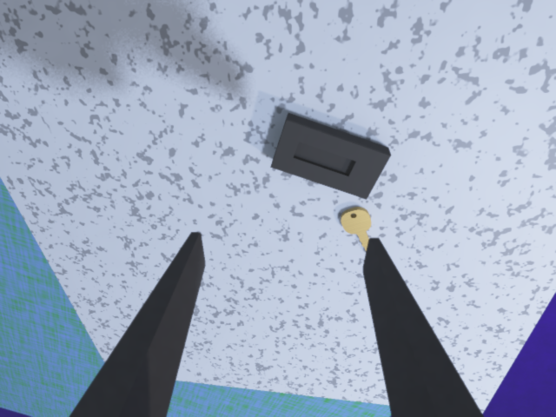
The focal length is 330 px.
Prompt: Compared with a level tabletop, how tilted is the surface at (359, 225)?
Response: 0 deg

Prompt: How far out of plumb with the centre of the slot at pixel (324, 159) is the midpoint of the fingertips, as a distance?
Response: 14 mm

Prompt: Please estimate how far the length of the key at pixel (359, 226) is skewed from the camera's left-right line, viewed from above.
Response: 65 deg

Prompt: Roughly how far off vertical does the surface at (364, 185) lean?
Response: 90 deg

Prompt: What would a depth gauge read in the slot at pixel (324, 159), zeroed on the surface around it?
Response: 3 mm

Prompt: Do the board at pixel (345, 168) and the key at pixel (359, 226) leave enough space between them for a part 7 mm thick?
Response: yes

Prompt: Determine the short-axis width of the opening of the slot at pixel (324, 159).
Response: 10 mm

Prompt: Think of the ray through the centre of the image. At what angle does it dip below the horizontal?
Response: 55 deg

